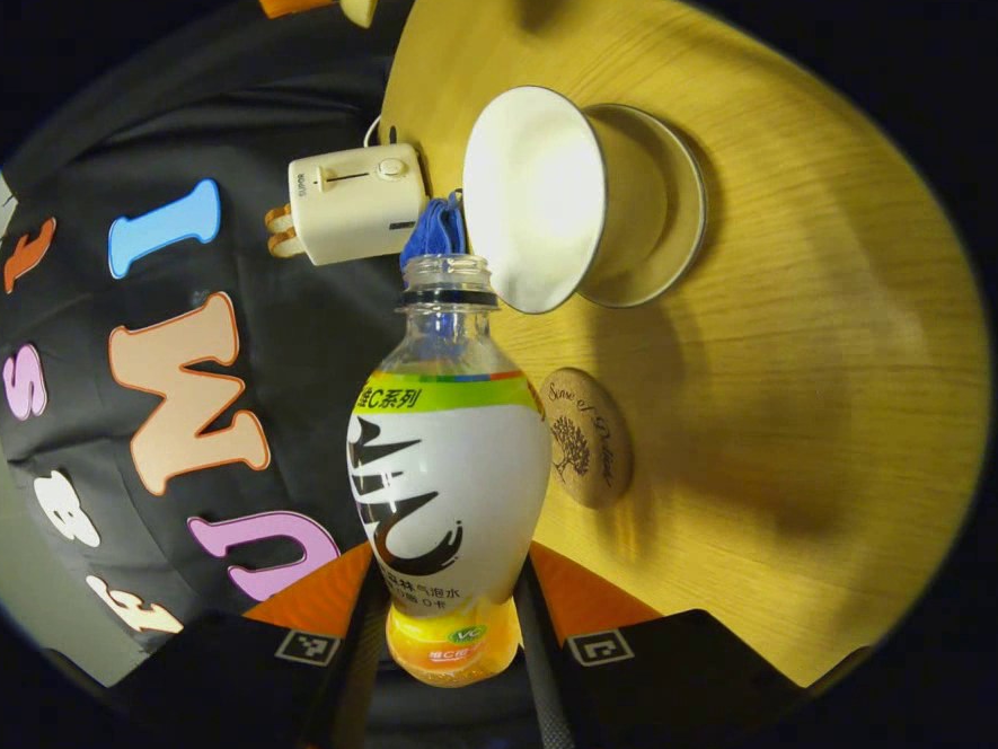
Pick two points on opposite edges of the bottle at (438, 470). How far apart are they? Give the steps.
Actual span ≈ 5.1 cm
Edges: (349, 470), (548, 470)
Span in the image = 548 − 349 = 199 px
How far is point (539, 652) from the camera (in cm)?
6.5
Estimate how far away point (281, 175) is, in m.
0.55
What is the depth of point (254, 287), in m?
0.57
